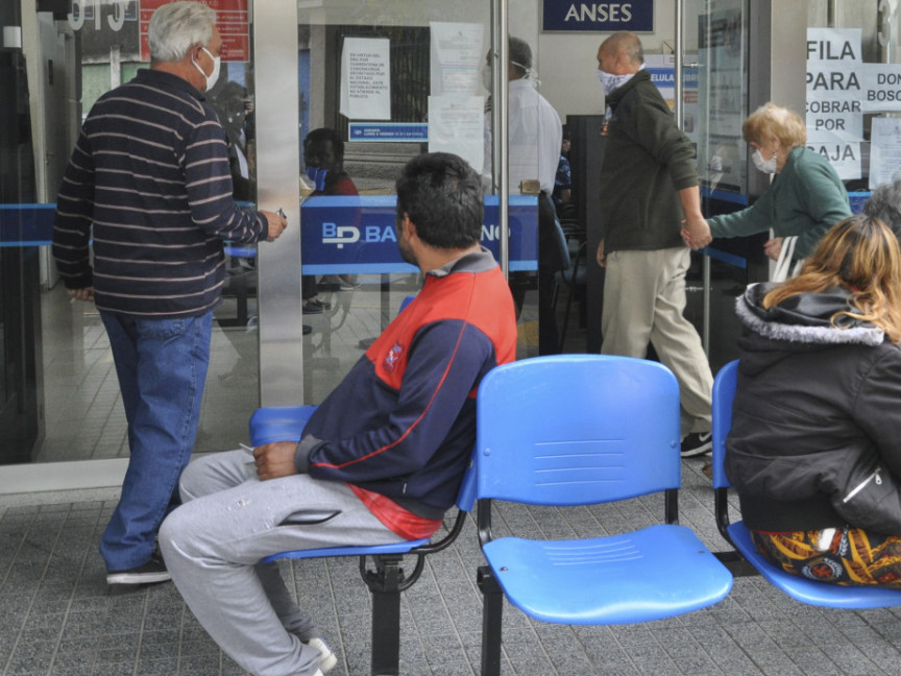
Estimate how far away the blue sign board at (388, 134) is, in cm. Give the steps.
Edges: (348, 132), (427, 132)
Actual size ≈ 37.3 cm
Size in the image = 427 − 348 = 79 px
Focal length ≈ 1300 px
Distance = focal length × actual size ÷ size in the image = 1300 × 37.3 ÷ 79 = 613.8 cm
